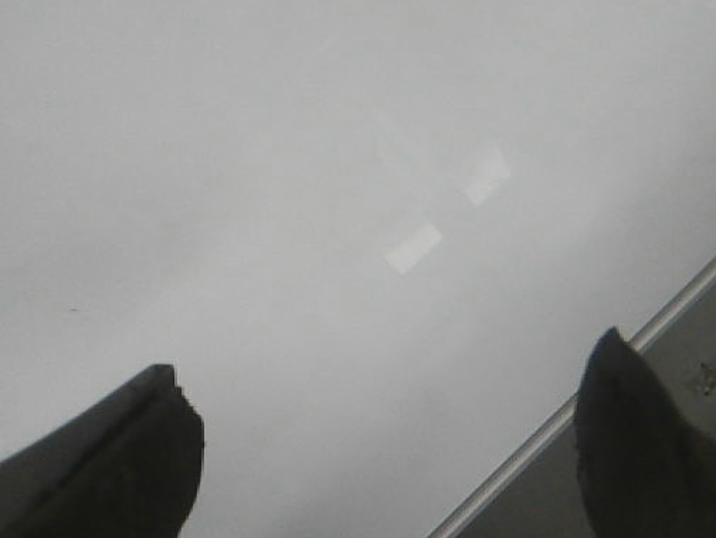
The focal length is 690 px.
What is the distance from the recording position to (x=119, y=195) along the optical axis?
0.272 meters

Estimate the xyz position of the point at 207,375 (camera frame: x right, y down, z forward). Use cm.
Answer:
(-6.8, 4.8, 32.0)

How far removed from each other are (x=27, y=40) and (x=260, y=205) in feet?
0.339

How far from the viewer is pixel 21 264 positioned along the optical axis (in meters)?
0.268

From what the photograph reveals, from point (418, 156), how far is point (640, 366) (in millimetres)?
230

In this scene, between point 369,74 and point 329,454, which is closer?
point 369,74

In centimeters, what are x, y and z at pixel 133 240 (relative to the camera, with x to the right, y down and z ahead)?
(-8.9, -1.1, 28.2)

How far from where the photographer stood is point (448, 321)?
14.49 inches

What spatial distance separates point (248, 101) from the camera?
0.278 meters

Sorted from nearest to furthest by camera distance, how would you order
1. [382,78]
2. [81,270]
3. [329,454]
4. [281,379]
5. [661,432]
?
[661,432], [81,270], [382,78], [281,379], [329,454]

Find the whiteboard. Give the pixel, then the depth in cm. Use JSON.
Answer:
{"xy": [288, 162], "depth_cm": 29.5}

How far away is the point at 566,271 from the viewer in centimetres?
39.0

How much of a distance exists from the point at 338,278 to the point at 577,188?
0.467 feet

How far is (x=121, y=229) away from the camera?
278 mm

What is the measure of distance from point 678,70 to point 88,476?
373 mm

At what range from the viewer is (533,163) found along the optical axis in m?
0.351

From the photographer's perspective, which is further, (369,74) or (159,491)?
(369,74)

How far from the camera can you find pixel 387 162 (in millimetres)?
315
